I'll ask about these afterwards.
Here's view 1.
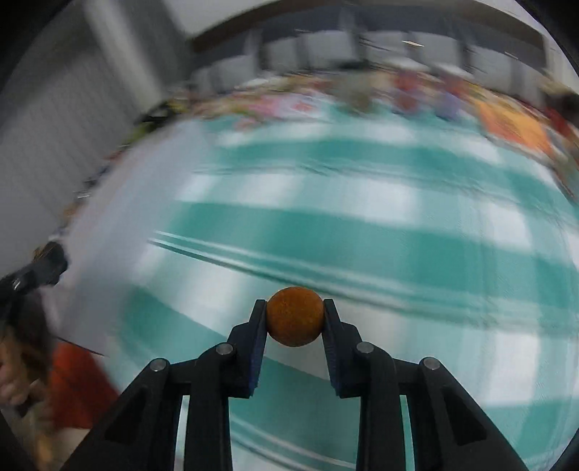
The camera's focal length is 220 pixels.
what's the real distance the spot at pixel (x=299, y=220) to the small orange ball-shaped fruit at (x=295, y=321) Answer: 7.1 inches
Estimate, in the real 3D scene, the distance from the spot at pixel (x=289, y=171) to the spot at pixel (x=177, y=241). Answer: 8.1 inches
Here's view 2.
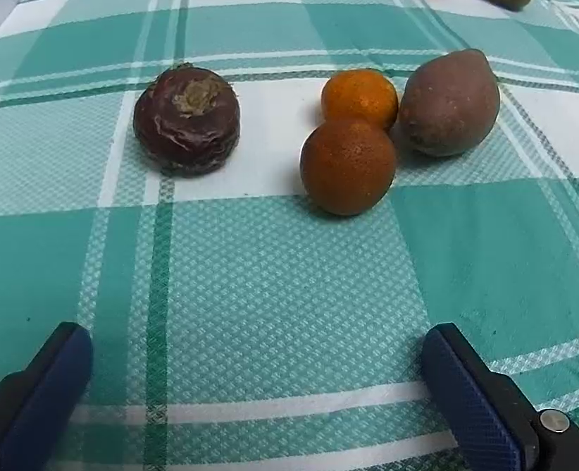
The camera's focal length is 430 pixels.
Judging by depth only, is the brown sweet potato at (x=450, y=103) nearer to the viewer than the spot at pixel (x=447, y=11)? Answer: Yes
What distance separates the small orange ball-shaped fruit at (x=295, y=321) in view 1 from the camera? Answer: 4.0 inches
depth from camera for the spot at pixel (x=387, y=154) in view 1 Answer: 11.6 inches
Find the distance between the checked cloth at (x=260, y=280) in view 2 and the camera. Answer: 5.1 inches
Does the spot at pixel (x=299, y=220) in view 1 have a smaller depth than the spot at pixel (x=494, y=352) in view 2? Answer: No
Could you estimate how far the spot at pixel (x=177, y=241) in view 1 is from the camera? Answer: 12.4 inches
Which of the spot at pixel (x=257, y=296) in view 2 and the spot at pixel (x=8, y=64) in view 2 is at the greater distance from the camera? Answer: The spot at pixel (x=8, y=64) in view 2
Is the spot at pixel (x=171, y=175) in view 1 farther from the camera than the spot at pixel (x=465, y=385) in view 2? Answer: Yes
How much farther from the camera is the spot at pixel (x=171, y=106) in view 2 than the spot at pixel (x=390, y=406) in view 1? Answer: 3.9 inches
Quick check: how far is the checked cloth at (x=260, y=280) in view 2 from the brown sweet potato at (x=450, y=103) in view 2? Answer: 3.5 inches
